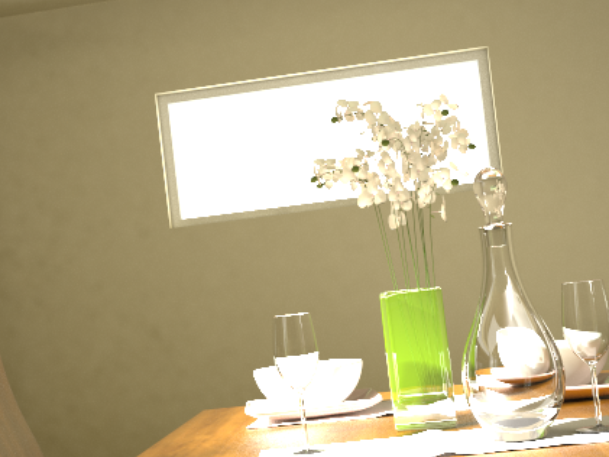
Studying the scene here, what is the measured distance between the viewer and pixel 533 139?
7799 mm

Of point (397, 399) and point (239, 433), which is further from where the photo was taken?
point (239, 433)

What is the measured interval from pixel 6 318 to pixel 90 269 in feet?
2.07

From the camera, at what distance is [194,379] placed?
25.8ft

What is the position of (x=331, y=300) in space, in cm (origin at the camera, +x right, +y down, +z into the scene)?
(16, 44, 784)

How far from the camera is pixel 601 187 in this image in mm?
7761

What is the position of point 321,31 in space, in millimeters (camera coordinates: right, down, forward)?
(97, -1196, 7905)

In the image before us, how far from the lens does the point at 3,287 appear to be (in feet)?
26.2

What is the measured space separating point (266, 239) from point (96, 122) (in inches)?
51.2

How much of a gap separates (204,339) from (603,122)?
8.82 feet

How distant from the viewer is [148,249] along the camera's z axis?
7928mm

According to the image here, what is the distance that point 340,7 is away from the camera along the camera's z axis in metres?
7.91

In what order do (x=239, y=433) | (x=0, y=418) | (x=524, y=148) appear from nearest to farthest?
(x=239, y=433) < (x=0, y=418) < (x=524, y=148)

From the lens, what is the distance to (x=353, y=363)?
2.68 meters

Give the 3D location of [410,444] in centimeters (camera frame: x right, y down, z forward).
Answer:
(17, 35, 210)

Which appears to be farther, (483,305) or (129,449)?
(129,449)

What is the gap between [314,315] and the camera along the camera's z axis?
7.84 meters

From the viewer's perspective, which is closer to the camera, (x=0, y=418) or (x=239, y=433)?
(x=239, y=433)

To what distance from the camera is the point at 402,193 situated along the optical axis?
2352 mm

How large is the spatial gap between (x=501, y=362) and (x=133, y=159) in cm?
617

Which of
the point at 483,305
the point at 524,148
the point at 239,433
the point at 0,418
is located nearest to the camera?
the point at 483,305

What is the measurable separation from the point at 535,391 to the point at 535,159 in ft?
19.5

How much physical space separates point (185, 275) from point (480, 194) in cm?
596
